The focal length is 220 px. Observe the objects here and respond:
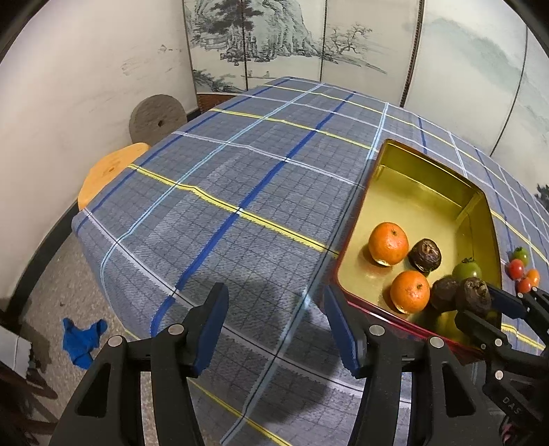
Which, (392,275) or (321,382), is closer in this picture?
(321,382)

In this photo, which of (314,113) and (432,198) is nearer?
(432,198)

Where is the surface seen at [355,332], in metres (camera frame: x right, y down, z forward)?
(0.032, 0.042, 0.072)

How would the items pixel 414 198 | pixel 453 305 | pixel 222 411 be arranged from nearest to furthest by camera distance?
pixel 222 411 < pixel 453 305 < pixel 414 198

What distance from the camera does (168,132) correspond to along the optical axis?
133.2cm

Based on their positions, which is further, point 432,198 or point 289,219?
point 432,198

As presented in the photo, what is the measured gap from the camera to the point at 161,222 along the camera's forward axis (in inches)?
8.69

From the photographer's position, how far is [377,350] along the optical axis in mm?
60

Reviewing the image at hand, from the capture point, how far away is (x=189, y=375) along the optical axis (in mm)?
56

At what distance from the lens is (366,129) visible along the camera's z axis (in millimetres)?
364

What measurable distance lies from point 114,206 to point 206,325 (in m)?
0.262

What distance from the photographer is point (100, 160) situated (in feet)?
2.026

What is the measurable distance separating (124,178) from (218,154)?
0.160 meters

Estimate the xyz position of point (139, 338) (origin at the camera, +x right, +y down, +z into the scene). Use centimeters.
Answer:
(-12.4, 10.4, 14.7)

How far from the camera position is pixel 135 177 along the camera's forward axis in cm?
27.6

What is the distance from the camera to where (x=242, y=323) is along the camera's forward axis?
15.7 cm

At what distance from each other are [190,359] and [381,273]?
0.586 ft

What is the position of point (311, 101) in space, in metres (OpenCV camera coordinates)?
(0.087, -0.286, 0.445)

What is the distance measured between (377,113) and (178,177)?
1.501 ft

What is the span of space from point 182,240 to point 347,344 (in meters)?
0.185

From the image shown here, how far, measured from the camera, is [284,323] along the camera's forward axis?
0.518ft

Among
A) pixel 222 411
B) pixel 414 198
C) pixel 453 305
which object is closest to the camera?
pixel 222 411

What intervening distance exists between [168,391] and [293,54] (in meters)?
1.338
